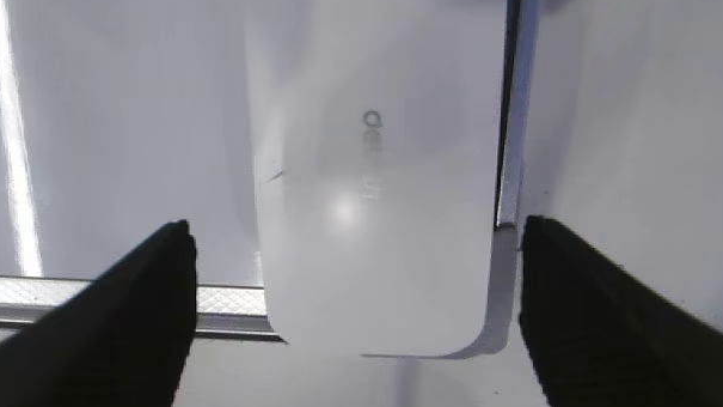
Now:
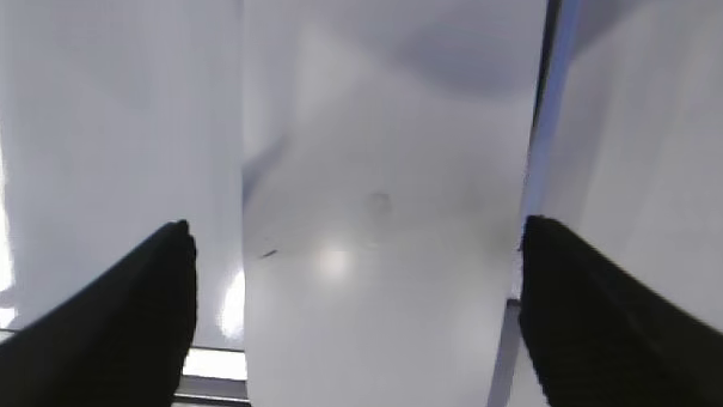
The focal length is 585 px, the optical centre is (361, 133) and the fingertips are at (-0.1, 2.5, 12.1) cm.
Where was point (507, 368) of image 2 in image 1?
[503, 293]
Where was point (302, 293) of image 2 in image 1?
[310, 215]
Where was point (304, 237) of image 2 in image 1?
[307, 161]
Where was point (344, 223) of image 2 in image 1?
[343, 146]
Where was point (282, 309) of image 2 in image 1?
[293, 231]
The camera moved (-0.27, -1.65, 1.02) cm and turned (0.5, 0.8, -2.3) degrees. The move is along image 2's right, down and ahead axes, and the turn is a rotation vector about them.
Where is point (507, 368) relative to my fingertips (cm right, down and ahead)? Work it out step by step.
Same point in image 1: (503, 293)
Lens distortion: small
Corrected for the turn = (503, 293) rotated by (-0.5, -0.8, 2.3) degrees = (488, 303)
Shift in y = 303 - 368 = -65 px
Pixels from centre = 303 - 133 = 170 px
Depth = (focal length · move down - pixels from centre · move ahead) / shift = (585 · (-1.65) - 170 · 1.02) / (-65) = (-965.25 - 173.4) / (-65) = -1138.65 / (-65) = 17.5 cm
Right of the camera = (x - centre x) · depth / focal length = (507 - 361) · 17.5 / 585 = 4.4 cm
Down from the camera = (y - centre y) · depth / focal length = (368 - 133) · 17.5 / 585 = 7.0 cm
Offset = (right, down, depth) - fingertips = (4.4, 7.0, 17.5) - (-0.1, 2.5, 12.1) = (4.5, 4.5, 5.4) cm
Between the fingers? no
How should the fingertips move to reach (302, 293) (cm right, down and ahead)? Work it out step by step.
Same point in image 1: (310, 215)
Lens distortion: small
Corrected for the turn = (310, 215) rotated by (-0.5, -0.8, 2.3) degrees = (298, 218)
Shift in y = 218 - 293 = -75 px
Pixels from centre = 218 - 133 = 85 px
Depth = (focal length · move down - pixels from centre · move ahead) / shift = (585 · (-1.65) - 85 · 1.02) / (-75) = (-965.25 - 86.7) / (-75) = -1051.95 / (-75) = 14.0 cm
Right of the camera = (x - centre x) · depth / focal length = (302 - 361) · 14.0 / 585 = -1.4 cm
Down from the camera = (y - centre y) · depth / focal length = (293 - 133) · 14.0 / 585 = 3.8 cm
Offset = (right, down, depth) - fingertips = (-1.4, 3.8, 14.0) - (-0.1, 2.5, 12.1) = (-1.3, 1.3, 1.9) cm
Between the fingers? no
